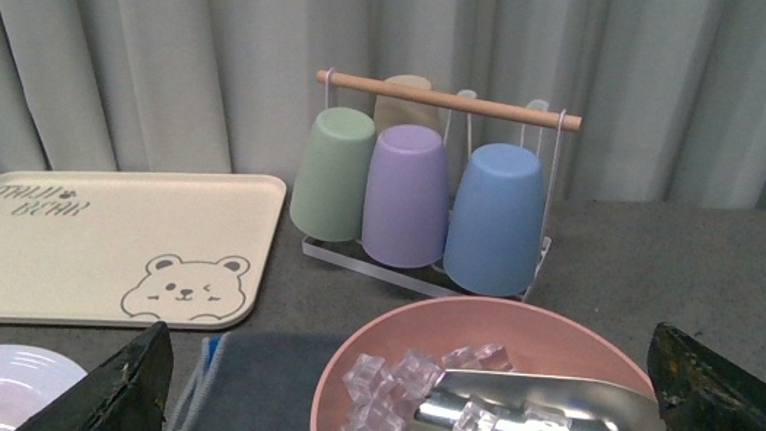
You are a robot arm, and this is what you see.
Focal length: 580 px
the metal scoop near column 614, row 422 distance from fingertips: 26.4 cm
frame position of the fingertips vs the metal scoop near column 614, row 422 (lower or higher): higher
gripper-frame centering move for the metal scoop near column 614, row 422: right: 13.3 cm, then down: 18.4 cm
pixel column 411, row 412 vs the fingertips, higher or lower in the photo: lower
